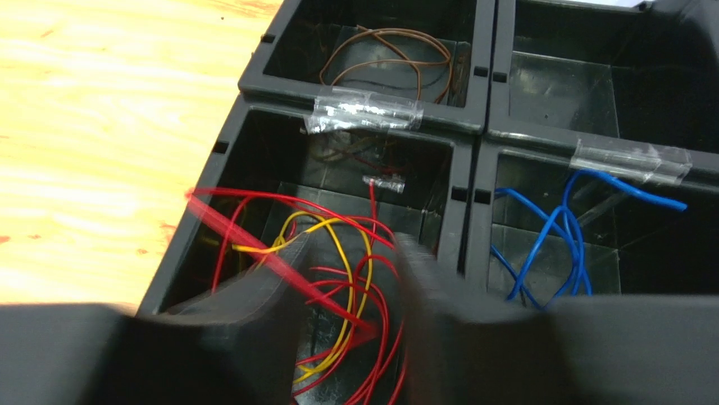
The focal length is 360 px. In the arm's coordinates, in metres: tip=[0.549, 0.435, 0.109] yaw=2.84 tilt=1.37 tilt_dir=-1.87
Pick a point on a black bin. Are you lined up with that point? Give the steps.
Black bin: at (313, 24)
Where the gripper would land if lowered straight down: (358, 288)
Gap right in the image ≈ -0.029 m
Gap up in the image ≈ 0.163 m
Image right, in the arm's axes = (cos(yaw), sin(yaw)) = (cos(2.84), sin(2.84)) = (-0.955, 0.297)
Image up, in the arm's axes = (-sin(yaw), cos(yaw)) = (-0.297, -0.955)
Move = gap right × image right + gap up × image up = -0.029 × (-0.955, 0.297) + 0.163 × (-0.297, -0.955) = (-0.021, -0.164) m
New position = tip + move = (0.549, 0.435) + (-0.021, -0.164) = (0.528, 0.271) m
Distance to move = √((-0.021)² + (-0.164)²) = 0.165 m
Lined up (within 0.02 m)? 0.165 ≥ 0.02, so no
